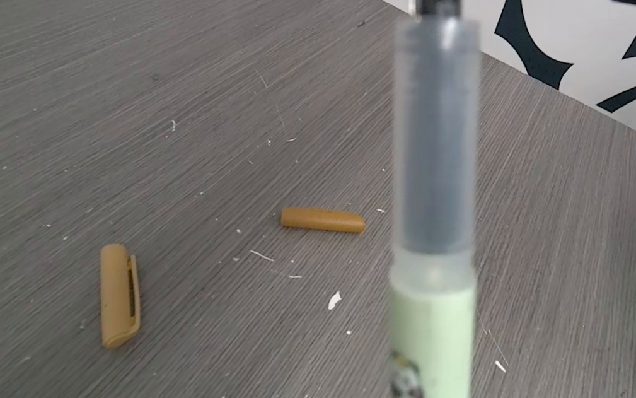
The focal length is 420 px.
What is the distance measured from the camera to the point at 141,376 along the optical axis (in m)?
0.251

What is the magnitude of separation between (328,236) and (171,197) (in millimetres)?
110

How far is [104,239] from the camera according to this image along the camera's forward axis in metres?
0.302

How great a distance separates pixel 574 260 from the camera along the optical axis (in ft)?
1.007

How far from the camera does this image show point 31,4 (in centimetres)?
45.8

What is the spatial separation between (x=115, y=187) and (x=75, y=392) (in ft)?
0.424

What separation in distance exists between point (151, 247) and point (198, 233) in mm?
28

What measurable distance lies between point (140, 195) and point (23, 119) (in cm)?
10.9

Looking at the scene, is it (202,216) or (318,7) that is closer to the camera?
(202,216)

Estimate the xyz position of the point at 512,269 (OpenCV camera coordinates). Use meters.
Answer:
(0.150, 0.050, 0.300)

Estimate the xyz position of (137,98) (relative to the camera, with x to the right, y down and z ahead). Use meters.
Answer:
(-0.139, -0.076, 0.389)

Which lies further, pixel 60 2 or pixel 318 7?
pixel 318 7

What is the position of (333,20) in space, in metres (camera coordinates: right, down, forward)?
(0.022, -0.196, 0.506)

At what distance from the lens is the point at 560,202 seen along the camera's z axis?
0.348 metres

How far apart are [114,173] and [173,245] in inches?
2.86

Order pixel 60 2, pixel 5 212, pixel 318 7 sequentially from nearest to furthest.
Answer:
pixel 5 212
pixel 60 2
pixel 318 7

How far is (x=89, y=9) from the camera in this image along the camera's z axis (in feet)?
1.524

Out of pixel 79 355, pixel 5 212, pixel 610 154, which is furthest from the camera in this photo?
pixel 610 154

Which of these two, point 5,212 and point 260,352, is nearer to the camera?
point 260,352

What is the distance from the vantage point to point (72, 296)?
0.278 meters

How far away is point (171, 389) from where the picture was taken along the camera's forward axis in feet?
0.807

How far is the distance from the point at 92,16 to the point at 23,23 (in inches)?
1.98

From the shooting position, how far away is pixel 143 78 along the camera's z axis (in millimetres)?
405
